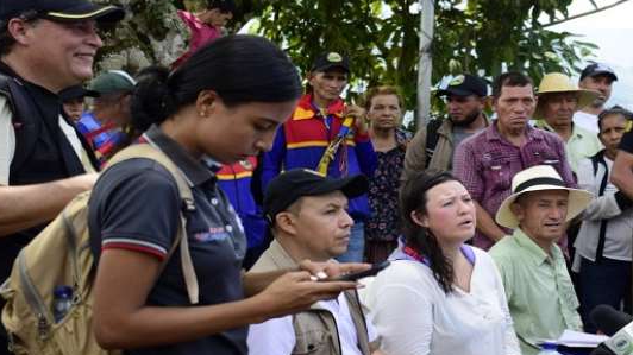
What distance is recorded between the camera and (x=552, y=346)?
3825mm

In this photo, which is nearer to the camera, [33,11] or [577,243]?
[33,11]

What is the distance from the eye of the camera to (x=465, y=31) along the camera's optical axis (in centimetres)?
901

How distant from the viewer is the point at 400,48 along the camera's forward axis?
9955 mm

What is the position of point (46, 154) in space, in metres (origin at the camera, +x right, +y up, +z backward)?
(-0.68, 0.06, -2.61)

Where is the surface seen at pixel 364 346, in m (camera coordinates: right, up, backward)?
(0.17, -0.60, -3.61)

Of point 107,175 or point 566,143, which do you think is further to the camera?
point 566,143

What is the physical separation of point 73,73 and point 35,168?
278 millimetres

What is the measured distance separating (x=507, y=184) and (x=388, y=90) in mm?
1450

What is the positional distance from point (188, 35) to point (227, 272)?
5.43 meters

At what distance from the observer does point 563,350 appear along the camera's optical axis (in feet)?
12.3

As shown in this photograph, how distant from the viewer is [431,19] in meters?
7.26

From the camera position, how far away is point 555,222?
490 cm

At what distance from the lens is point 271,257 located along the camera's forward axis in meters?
3.55

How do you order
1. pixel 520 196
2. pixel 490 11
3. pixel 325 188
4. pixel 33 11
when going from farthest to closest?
pixel 490 11 → pixel 520 196 → pixel 325 188 → pixel 33 11

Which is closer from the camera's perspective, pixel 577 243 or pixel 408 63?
pixel 577 243

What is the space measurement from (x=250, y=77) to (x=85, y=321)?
628 millimetres

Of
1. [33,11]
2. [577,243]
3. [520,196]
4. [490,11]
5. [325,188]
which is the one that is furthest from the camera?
[490,11]

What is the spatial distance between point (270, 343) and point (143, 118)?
1.08 meters

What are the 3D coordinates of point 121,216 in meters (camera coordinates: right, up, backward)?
(-0.39, -0.08, -2.06)

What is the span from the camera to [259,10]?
9.65 meters

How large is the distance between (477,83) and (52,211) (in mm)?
4582

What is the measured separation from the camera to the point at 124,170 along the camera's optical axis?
2.13 m
